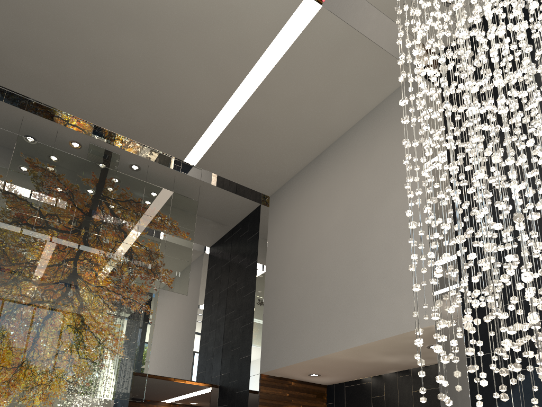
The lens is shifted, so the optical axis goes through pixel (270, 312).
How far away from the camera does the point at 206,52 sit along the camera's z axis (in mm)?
5291

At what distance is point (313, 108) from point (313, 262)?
202cm

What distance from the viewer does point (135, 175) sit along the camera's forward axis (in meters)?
7.58

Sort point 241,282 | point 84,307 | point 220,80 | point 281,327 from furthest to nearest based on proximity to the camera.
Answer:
point 241,282 > point 281,327 > point 84,307 > point 220,80

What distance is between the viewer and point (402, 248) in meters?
4.97

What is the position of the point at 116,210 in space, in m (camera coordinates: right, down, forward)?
(-2.31, -1.54, 6.81)

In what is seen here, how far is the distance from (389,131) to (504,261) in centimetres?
251

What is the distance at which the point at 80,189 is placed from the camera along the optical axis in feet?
21.6

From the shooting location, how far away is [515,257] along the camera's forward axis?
286 centimetres

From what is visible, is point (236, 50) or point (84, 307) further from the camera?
point (84, 307)

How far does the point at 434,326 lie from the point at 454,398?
29.4 inches

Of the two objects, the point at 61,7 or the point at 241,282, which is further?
the point at 241,282

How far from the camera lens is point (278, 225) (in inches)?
295

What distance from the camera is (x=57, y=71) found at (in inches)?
223

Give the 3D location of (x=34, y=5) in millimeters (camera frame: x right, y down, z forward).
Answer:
(-2514, -3262, 4845)

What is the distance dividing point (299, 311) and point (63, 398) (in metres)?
3.28

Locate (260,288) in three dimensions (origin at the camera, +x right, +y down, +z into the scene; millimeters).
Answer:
(-179, -417, 7541)

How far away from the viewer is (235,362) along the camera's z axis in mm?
7709

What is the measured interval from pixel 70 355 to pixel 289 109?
4331mm

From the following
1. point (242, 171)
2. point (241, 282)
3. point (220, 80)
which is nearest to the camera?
point (220, 80)

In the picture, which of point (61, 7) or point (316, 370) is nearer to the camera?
point (61, 7)

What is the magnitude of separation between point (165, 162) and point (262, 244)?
2.03 metres

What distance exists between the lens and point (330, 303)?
583 centimetres
